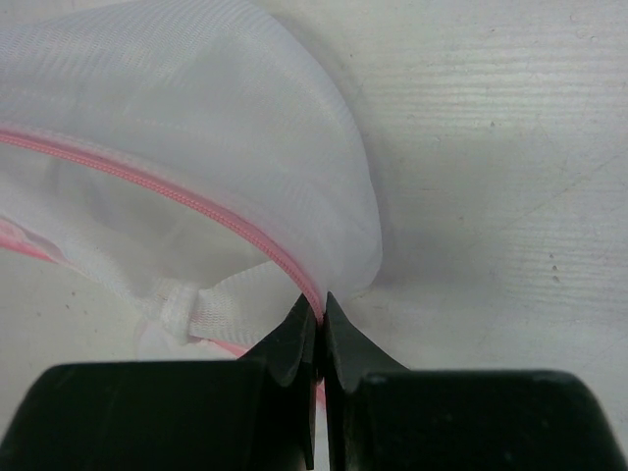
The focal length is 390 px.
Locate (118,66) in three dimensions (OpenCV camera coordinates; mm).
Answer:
(-100, -86, 188)

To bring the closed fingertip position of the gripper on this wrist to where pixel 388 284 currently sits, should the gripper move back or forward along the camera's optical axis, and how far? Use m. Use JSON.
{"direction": "forward", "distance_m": 0.046}

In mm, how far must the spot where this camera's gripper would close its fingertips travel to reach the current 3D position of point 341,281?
32

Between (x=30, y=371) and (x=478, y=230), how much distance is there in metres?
0.376

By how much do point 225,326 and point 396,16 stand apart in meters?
0.165

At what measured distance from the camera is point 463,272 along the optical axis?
7.14 inches

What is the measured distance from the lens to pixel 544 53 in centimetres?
15.0

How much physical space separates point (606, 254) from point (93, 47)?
0.254 metres

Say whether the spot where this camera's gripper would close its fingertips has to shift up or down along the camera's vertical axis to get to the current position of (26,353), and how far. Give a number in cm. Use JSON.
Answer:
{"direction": "down", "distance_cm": 7.8}

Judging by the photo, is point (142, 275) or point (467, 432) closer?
point (467, 432)

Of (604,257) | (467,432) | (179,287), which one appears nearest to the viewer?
(467,432)

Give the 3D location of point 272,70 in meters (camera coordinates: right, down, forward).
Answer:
(-0.023, -0.081, 0.181)

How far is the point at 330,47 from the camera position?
17.7 cm

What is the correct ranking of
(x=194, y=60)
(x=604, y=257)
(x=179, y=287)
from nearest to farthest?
(x=604, y=257) → (x=194, y=60) → (x=179, y=287)

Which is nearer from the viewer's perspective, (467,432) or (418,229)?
(467,432)

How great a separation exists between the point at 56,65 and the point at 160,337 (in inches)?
6.71

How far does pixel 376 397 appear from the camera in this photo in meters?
0.033

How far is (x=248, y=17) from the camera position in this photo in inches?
7.07

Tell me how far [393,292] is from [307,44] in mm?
127

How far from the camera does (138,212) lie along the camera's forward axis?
217mm

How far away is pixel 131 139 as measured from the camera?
0.615ft

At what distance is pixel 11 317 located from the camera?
0.319 m

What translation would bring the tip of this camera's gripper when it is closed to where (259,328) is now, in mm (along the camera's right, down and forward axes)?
(-29, 25, 41)

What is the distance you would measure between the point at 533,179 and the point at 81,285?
0.965ft

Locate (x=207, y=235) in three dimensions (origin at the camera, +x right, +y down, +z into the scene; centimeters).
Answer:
(-6.5, -0.4, 21.8)

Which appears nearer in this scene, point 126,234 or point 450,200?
point 450,200

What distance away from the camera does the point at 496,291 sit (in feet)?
0.586
